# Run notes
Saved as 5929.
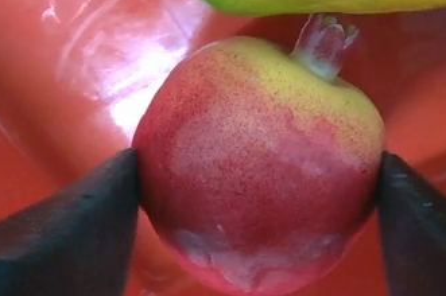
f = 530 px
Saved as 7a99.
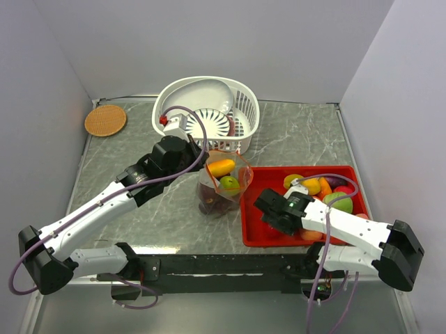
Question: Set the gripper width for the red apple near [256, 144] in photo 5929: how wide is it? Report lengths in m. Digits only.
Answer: 0.062

